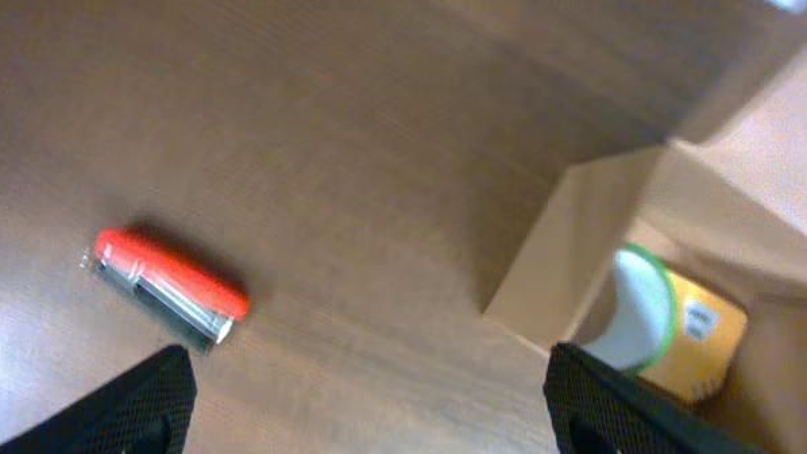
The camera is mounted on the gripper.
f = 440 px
Sideways adjustment for the white barcode label at (x=701, y=316), in mm? Answer: right: 243 millimetres
In the approach direction, what's the distance between the fingertips and the white barcode label at (x=701, y=316), in mm? Answer: 186 millimetres
